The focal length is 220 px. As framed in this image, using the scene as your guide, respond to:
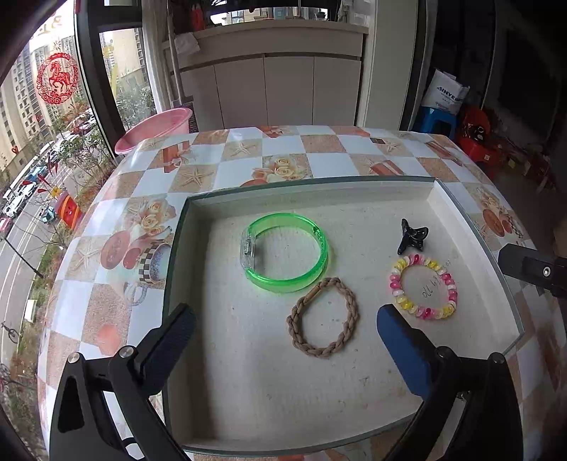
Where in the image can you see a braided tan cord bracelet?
[323, 317]

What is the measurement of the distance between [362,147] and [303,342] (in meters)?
0.304

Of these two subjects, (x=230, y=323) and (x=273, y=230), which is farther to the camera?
(x=273, y=230)

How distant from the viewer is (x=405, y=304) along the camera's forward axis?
0.151m

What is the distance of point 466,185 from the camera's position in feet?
0.858

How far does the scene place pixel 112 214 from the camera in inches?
8.77

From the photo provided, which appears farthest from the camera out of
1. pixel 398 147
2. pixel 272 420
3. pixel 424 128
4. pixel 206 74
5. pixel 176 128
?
pixel 424 128

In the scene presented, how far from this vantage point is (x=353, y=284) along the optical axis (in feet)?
0.562

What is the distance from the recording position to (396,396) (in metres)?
0.114

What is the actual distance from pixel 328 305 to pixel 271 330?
4.7 centimetres

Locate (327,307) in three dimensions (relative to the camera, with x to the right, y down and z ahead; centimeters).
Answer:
(3.2, 5.0, 16.0)

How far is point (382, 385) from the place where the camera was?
12.1 cm

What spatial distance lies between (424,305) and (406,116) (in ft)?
4.655

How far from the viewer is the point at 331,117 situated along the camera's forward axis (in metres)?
1.240

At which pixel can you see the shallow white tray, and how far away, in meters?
(471,227), 0.172 meters

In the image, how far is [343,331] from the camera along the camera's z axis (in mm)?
145

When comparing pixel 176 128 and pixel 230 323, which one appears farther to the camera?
pixel 176 128

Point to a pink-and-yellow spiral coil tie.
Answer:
(424, 287)

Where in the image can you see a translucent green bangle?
(285,254)

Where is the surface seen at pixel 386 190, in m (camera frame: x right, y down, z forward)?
(0.112, -0.058, 0.222)

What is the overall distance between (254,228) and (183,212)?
0.069 m
